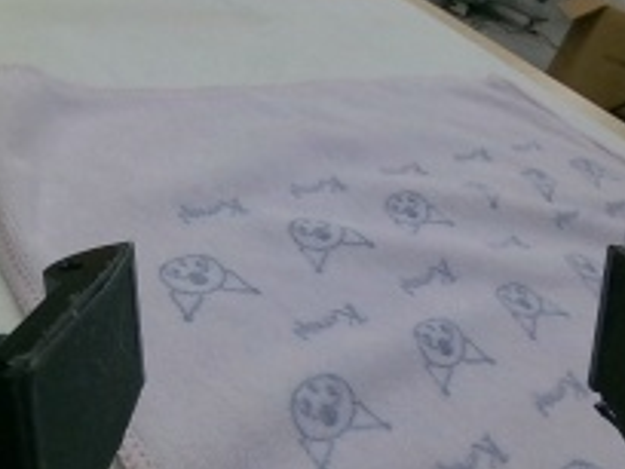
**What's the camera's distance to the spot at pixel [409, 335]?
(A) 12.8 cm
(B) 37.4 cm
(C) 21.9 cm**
C

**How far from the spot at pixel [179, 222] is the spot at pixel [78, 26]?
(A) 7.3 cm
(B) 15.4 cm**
B

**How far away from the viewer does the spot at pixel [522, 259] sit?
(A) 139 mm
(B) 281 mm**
B

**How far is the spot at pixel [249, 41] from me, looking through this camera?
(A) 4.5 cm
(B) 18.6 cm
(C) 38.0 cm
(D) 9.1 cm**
C

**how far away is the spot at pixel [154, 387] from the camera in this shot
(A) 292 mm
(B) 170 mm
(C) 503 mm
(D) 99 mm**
B

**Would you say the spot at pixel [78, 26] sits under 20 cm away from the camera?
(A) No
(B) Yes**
A

